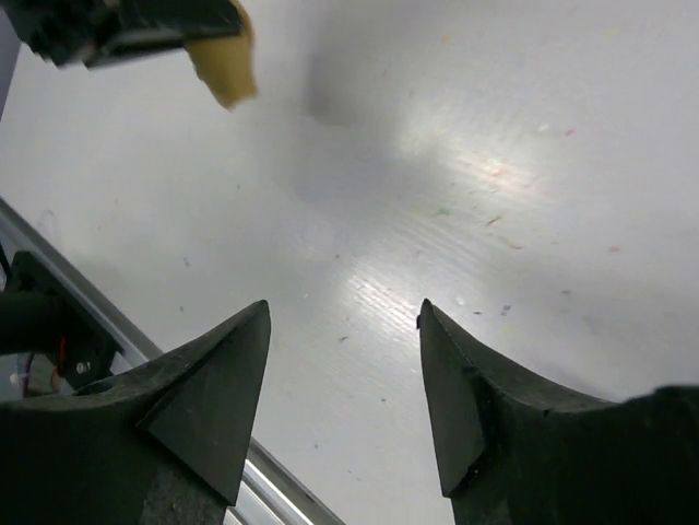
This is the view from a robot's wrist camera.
| the spot at (104, 74) camera depth (mm) | 430 |
| the spot at (485, 412) distance from viewpoint (mm) | 71 |
| the spot at (638, 392) distance from lens (mm) | 210 |
